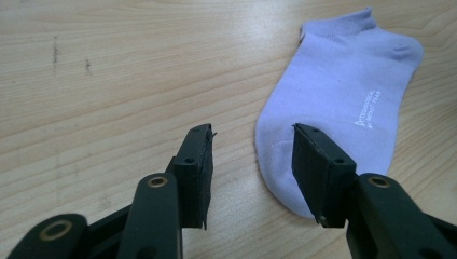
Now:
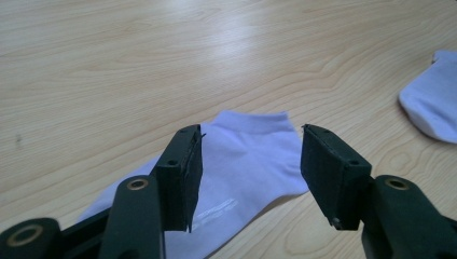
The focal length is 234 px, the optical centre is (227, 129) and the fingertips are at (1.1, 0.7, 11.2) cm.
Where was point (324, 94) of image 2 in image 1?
[432, 53]
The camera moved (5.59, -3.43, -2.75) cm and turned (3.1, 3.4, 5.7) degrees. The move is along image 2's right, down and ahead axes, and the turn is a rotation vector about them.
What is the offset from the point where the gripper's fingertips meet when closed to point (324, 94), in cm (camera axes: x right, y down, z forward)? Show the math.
In image 1: (432, 53)
Lens distortion: small
Corrected for the turn = (432, 53) rotated by (-3.1, -3.4, -5.7) degrees = (398, 52)
Shift in x = 398 - 324 = 74 px
Pixels from centre = 398 - 227 = 171 px
Depth = (focal length * move right - pixels from centre * move ahead) / shift = (234 * 5.59 - 171 * (-2.75)) / 74 = (1308.06 - (-470.25)) / 74 = 1778.31 / 74 = 24.0 cm
Right of the camera = (x - centre x) * depth / focal length = (324 - 227) * 24.0 / 234 = 9.9 cm
Down from the camera = (y - centre y) * depth / focal length = (94 - 129) * 24.0 / 234 = -3.6 cm
From the fingertips = (right, down, depth) - fingertips = (9.9, -3.6, 24.0) - (1.1, 0.7, 11.2) = (8.8, -4.3, 12.8) cm
Between the fingers? no
